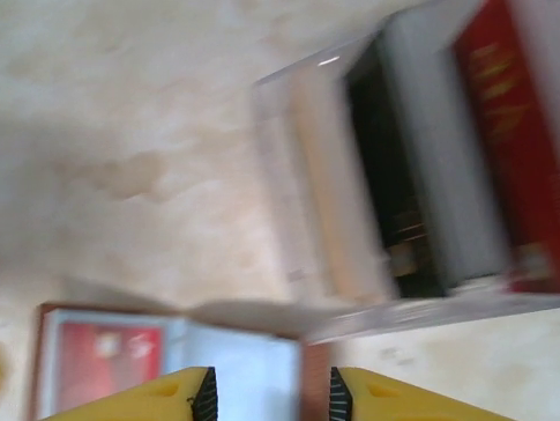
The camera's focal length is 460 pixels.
The estimated depth of the surface at (143, 63) from the camera is 253 millimetres.
In this image, the depth of the surface at (508, 177) is roughly 137 millimetres.
Comparing the surface at (509, 246) and the surface at (28, 208), the more distant object is the surface at (28, 208).
In this image, the depth of the surface at (64, 239) is roughly 261 millimetres.
Relative to the camera, the surface at (259, 98) sits at a depth of 230 millimetres.
The surface at (277, 392) sits 206 millimetres from the camera.
